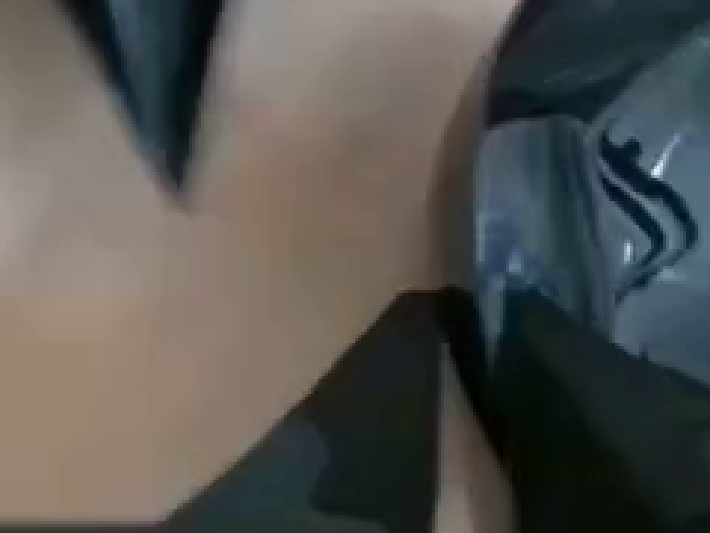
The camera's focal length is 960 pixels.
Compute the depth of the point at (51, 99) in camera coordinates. The point at (51, 99) sits about 4.2 in away.
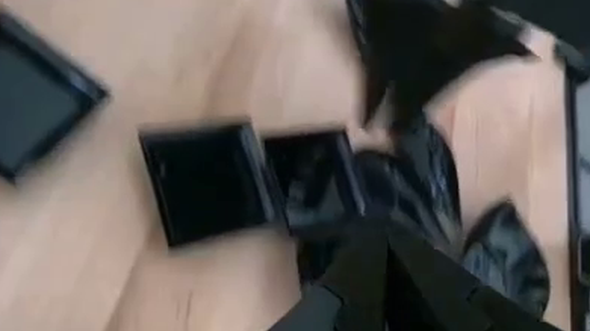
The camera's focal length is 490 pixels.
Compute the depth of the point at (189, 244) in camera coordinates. The point at (189, 244) sits about 9.7 in away.
